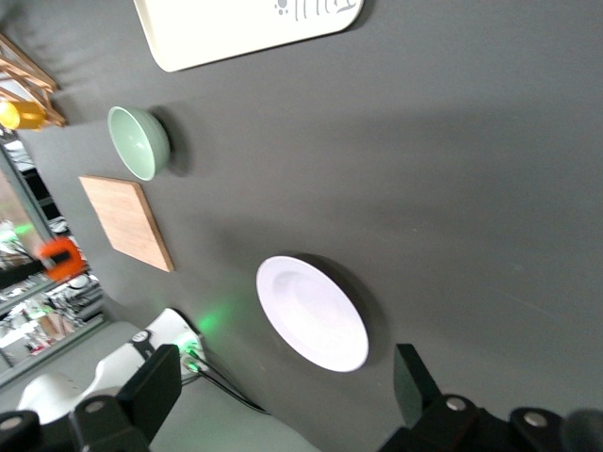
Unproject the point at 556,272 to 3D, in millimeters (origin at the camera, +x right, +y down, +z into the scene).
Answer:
(239, 43, 343)

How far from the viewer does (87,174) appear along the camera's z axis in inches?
40.28

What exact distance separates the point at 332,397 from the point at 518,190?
561 millimetres

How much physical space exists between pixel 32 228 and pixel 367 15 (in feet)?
7.693

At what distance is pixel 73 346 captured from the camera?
4.841ft

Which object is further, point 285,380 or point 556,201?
point 285,380

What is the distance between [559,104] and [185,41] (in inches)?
18.27

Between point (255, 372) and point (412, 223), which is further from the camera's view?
point (255, 372)

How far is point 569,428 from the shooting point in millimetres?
91

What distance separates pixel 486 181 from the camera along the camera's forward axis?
34.5cm

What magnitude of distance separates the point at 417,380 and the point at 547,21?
288 millimetres

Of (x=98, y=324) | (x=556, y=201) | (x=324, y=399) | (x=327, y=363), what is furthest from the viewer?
(x=98, y=324)

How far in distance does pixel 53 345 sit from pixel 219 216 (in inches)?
49.88

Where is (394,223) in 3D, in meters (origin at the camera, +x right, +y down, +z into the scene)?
(0.107, -0.005, 0.434)

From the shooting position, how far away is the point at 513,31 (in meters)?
0.281

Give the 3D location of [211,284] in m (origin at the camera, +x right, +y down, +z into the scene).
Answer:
(-0.212, 0.131, 0.832)

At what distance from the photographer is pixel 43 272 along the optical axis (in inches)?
16.42

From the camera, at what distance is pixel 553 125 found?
0.292m

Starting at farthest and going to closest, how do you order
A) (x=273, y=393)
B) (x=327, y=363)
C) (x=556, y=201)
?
1. (x=273, y=393)
2. (x=327, y=363)
3. (x=556, y=201)

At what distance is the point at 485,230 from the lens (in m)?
0.367

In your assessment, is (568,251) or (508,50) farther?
(568,251)

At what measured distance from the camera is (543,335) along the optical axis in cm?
38.0

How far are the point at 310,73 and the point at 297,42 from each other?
3.6cm
